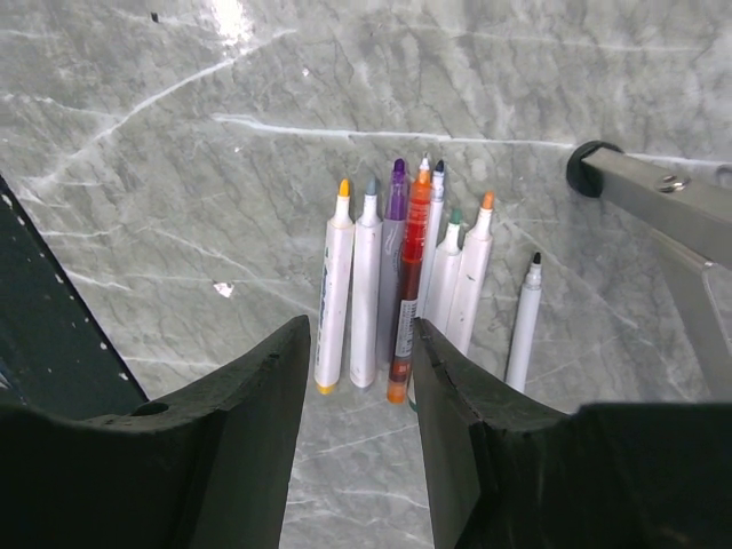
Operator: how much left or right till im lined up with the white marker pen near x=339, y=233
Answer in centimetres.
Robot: 1.1 cm to the left
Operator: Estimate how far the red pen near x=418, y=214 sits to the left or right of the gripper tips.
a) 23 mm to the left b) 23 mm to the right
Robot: b)
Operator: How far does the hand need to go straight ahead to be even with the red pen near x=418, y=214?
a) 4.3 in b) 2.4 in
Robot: b)
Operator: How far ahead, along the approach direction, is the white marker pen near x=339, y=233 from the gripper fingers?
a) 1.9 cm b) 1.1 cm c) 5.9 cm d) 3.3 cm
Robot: c)
